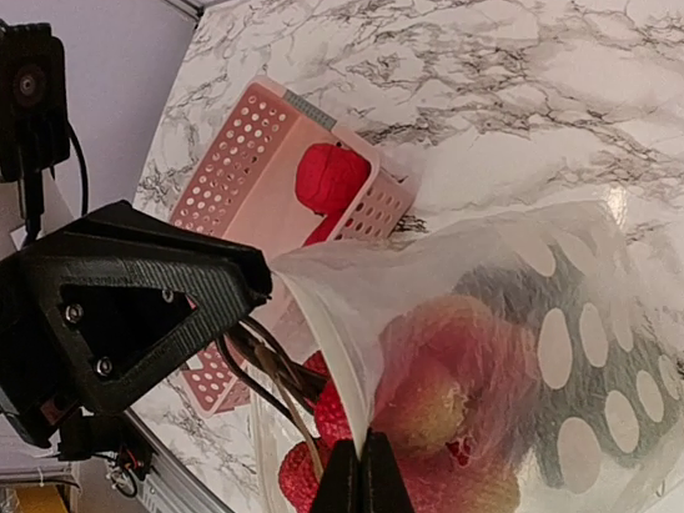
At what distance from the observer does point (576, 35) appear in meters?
0.312

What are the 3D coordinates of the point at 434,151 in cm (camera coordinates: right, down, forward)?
(8.5, -9.6, 38.0)

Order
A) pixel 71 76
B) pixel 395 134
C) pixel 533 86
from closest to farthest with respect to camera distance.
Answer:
pixel 533 86
pixel 395 134
pixel 71 76

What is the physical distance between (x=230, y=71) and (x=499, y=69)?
0.409 m

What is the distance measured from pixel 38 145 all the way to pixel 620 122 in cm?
37.7

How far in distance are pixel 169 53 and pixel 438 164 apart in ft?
2.139

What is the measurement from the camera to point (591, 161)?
0.298m

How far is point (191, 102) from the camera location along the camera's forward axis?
2.100 feet

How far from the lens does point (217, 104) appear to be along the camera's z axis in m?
0.593

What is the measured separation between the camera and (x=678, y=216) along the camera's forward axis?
0.253 m

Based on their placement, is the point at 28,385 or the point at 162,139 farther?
the point at 162,139

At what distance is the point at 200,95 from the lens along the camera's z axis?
24.77 inches

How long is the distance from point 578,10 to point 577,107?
0.106m

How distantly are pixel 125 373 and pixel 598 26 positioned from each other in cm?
42.5

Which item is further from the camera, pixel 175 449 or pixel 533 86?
pixel 175 449

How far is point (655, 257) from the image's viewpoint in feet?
0.853

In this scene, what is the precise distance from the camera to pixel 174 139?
0.650m

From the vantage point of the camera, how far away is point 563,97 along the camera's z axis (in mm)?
316

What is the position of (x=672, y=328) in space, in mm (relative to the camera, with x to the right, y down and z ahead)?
(238, 55, 246)

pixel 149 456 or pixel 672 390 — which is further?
pixel 149 456

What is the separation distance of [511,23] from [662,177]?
205 millimetres

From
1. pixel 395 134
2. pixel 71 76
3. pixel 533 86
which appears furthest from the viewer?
pixel 71 76

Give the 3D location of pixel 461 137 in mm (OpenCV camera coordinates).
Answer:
(107, -106, 367)
